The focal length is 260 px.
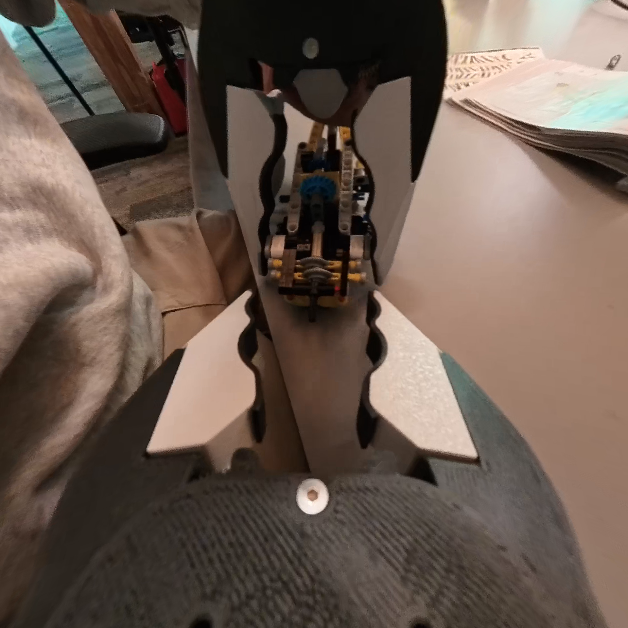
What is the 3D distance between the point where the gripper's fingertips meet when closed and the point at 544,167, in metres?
0.224

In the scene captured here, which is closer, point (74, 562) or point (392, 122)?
point (74, 562)

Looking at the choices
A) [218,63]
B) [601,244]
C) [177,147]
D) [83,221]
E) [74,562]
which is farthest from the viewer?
[177,147]

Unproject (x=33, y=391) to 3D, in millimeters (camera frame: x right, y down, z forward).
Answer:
(-120, 33, 112)

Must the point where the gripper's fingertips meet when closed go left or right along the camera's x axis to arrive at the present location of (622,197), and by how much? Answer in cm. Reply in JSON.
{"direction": "right", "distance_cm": 22.4}

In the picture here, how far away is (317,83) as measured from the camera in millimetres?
126

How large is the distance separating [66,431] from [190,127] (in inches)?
28.24

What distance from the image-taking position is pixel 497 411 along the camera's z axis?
0.070 m

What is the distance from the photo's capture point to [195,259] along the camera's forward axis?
25.7 cm

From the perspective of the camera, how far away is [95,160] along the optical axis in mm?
301

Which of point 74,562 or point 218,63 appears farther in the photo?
point 218,63

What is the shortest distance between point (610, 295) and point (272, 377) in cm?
21.1

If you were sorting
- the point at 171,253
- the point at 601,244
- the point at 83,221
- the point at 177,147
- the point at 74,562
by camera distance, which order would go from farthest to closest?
1. the point at 177,147
2. the point at 171,253
3. the point at 601,244
4. the point at 83,221
5. the point at 74,562

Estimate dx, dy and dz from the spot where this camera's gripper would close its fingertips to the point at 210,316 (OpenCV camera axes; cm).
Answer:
(-8.8, 1.7, 7.1)

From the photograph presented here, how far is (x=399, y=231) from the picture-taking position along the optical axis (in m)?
0.146

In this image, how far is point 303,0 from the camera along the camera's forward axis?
0.096 meters

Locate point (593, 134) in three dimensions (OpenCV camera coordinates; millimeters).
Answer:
(206, -132, 194)

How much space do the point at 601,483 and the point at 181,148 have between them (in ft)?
6.918

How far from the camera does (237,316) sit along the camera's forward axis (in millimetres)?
107

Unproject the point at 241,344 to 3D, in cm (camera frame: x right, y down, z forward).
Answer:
(-2.6, 1.1, 9.4)

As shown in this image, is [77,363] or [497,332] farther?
[497,332]

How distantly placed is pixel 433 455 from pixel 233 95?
0.516 feet

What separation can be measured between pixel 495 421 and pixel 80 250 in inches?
8.03

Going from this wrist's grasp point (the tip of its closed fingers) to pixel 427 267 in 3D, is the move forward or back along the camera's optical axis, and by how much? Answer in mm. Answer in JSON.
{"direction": "forward", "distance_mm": 31}

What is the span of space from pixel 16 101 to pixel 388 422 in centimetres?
25.2

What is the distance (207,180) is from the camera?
440 millimetres

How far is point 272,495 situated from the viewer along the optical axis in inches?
1.96
